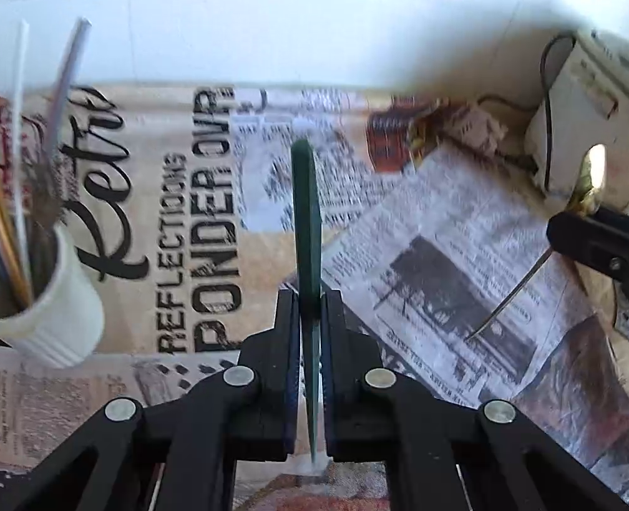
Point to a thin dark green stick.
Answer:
(307,210)

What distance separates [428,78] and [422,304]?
0.28 metres

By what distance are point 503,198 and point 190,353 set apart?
390 mm

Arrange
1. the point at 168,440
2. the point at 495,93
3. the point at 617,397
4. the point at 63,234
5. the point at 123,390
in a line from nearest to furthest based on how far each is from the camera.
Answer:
the point at 168,440, the point at 63,234, the point at 123,390, the point at 617,397, the point at 495,93

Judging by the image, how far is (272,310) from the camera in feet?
1.01

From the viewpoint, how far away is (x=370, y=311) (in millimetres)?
322

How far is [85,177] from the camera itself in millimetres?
338

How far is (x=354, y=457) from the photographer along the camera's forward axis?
0.235ft

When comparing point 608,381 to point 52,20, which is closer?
point 52,20

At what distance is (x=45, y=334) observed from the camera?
0.632ft

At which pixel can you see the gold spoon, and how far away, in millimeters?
[589, 173], 138 millimeters

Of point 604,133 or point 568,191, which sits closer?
point 604,133

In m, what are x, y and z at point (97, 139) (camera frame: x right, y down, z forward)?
(-0.244, -0.123, 0.365)

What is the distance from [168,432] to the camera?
69 mm

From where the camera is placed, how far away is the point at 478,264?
365mm

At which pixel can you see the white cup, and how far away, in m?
(47, 304), 0.180 m

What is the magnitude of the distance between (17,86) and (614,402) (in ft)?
2.38

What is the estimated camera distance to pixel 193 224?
0.34m

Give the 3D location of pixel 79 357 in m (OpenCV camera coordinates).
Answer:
(-0.175, 0.083, 0.243)

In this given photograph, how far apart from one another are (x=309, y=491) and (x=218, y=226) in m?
0.24
